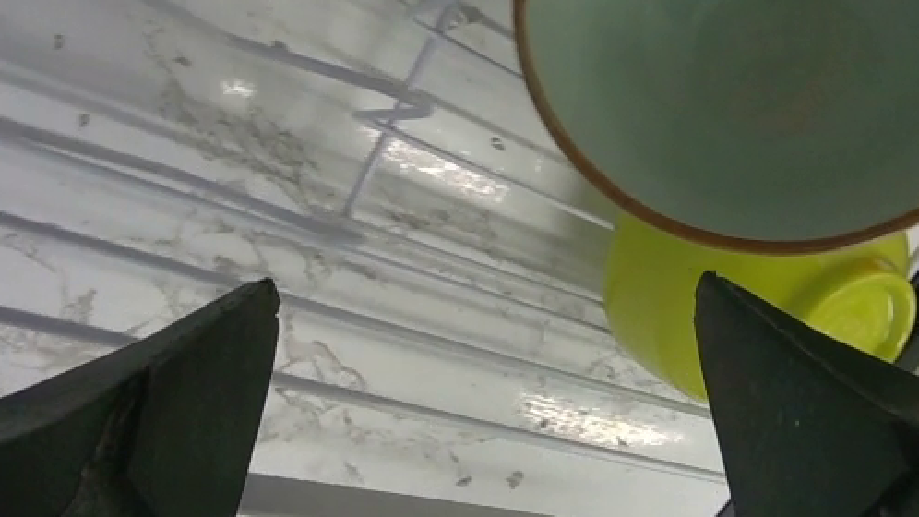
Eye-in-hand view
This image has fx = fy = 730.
In the image, the yellow-green bowl at pixel x=853, y=292 is, relative to the dish rack at pixel x=131, y=135, on the right.
Vertical direction in the photo, the dish rack at pixel x=131, y=135 to the yellow-green bowl at pixel x=853, y=292: down.
